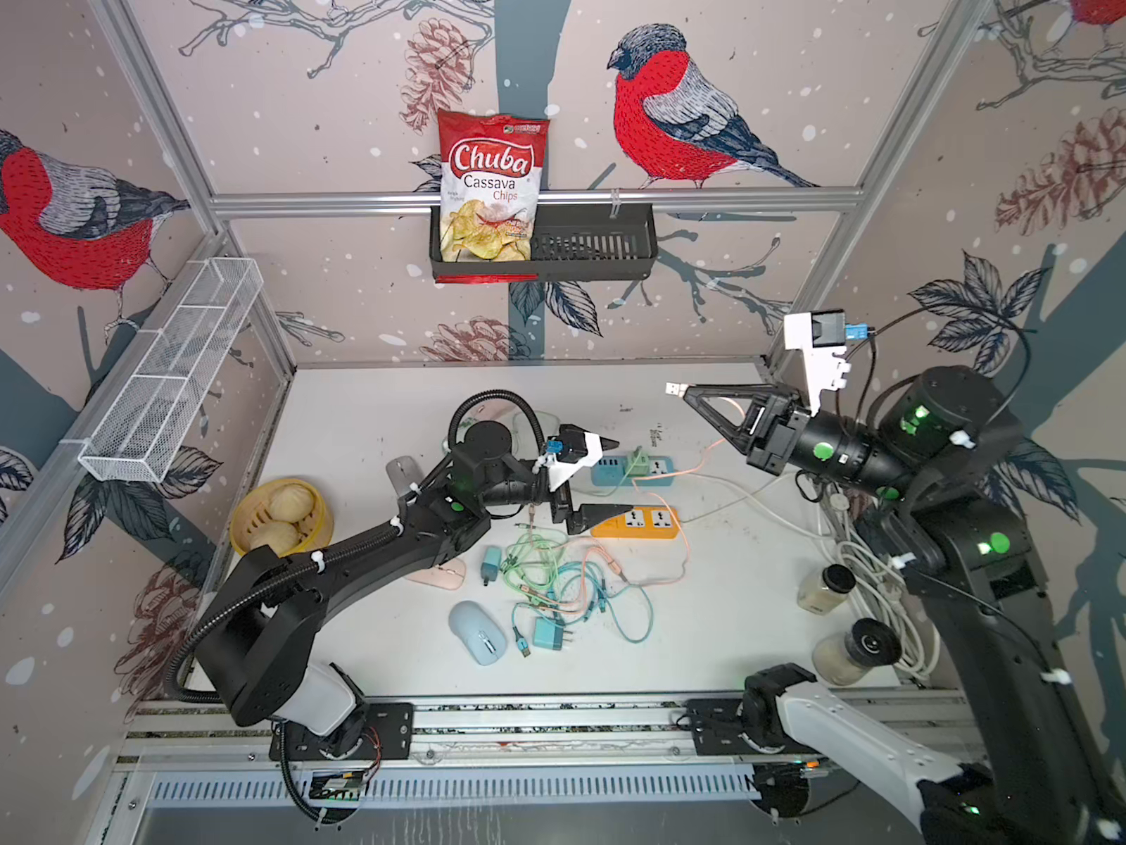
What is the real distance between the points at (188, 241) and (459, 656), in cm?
87.5
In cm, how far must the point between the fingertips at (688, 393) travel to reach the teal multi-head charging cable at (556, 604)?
49.4
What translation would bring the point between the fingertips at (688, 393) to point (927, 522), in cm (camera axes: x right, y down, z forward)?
14.2, 10.2, -11.8
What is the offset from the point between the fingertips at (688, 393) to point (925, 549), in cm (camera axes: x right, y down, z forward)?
13.3, 12.1, -12.7
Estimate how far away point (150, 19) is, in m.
0.754
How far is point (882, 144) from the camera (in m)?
0.875
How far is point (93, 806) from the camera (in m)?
0.696
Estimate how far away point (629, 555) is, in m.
0.927
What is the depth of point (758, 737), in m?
0.680
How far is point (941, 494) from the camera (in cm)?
40.9
